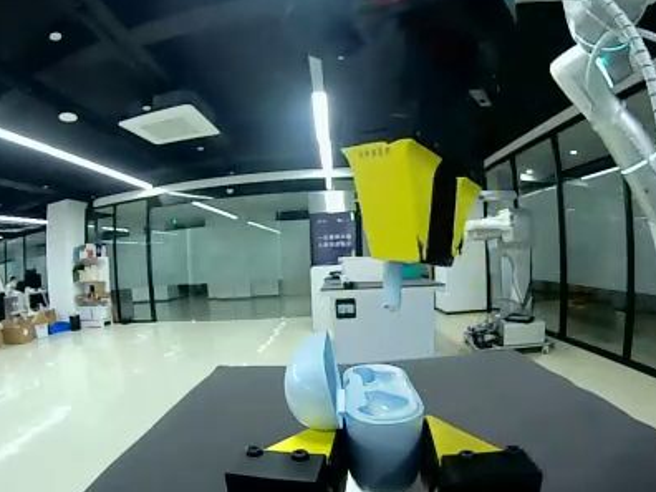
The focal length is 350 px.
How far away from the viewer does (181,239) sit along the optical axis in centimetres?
540.5

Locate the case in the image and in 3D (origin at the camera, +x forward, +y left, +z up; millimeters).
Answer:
(381,426), at (93, -15, -53)

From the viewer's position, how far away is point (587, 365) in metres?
2.097

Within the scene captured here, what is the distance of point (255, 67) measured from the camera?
3.034 meters

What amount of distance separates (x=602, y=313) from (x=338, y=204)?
370.0 centimetres

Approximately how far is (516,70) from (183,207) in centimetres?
510.9

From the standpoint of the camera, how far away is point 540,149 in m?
3.436

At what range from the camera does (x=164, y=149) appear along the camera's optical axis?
15.025ft

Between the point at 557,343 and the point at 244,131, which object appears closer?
the point at 557,343

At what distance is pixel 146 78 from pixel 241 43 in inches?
41.43

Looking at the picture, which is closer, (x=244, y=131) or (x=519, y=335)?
(x=519, y=335)

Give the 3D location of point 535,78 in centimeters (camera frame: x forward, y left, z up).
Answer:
(271.8, -192.7, 174.5)

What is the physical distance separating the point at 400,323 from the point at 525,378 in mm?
2107

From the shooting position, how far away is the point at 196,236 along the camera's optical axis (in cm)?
540.4

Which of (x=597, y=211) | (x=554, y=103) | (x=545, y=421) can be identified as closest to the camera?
(x=545, y=421)

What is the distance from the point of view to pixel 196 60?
9.132ft

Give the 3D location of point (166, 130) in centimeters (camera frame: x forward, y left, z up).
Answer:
(357.7, 189.7, 135.6)

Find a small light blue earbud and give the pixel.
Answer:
(393, 285)

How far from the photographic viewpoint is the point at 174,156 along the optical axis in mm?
4852
